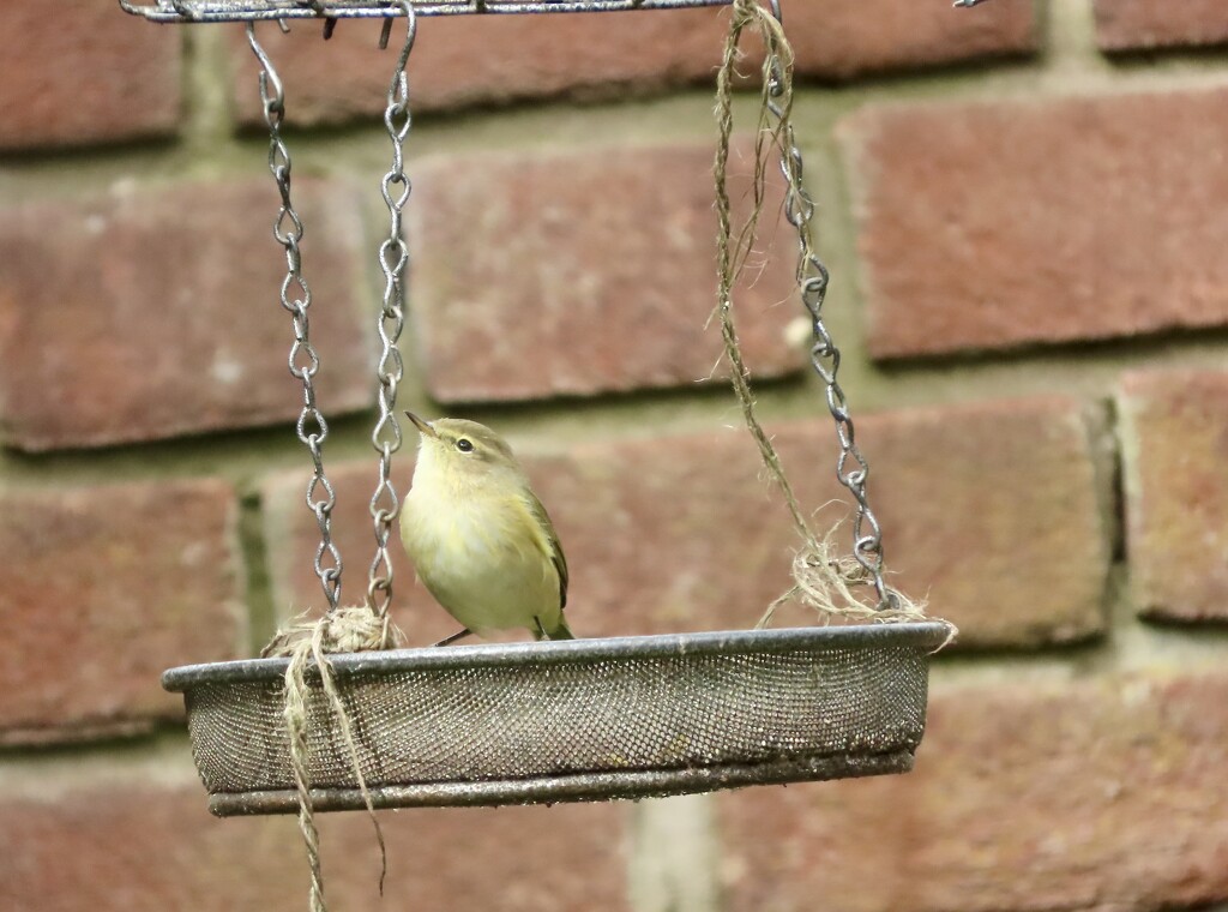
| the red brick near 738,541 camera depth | 67.3 cm |
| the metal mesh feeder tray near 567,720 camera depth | 48.9 cm |
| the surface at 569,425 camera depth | 66.7 cm |
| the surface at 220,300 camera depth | 68.2 cm |
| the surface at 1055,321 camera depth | 66.7 cm |
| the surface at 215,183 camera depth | 67.3 cm |
